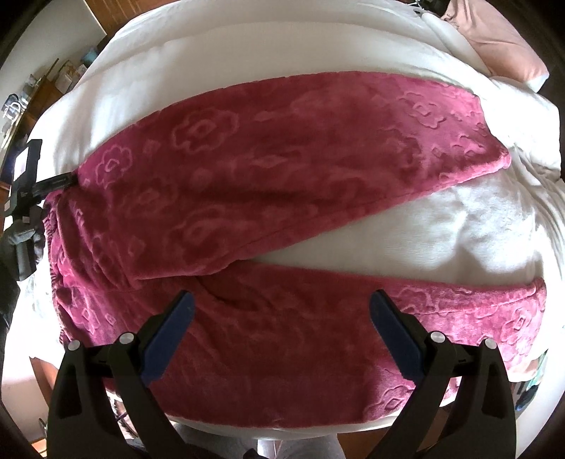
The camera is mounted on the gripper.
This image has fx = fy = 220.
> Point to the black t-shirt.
This photo doesn't show any black t-shirt.
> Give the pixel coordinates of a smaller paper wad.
No smaller paper wad in view, so I can't say.
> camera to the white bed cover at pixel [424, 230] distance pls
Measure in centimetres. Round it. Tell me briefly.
Maybe 23 cm.
